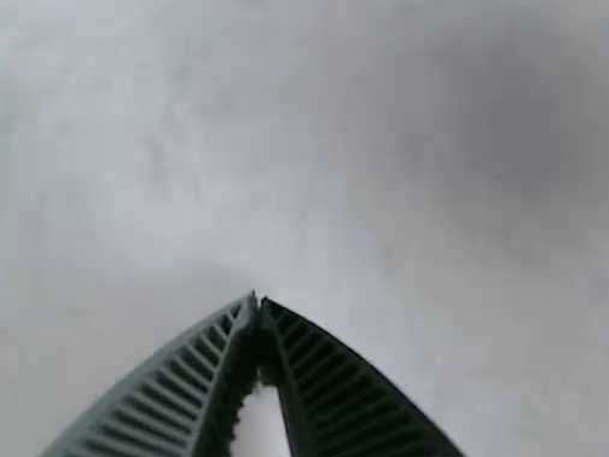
The camera is separated from pixel (207, 203) by fourteen centimetres.
The image puts pixel (474, 184) at a depth of fourteen centimetres.
Pixel (83, 123) sits fifteen centimetres from the camera.
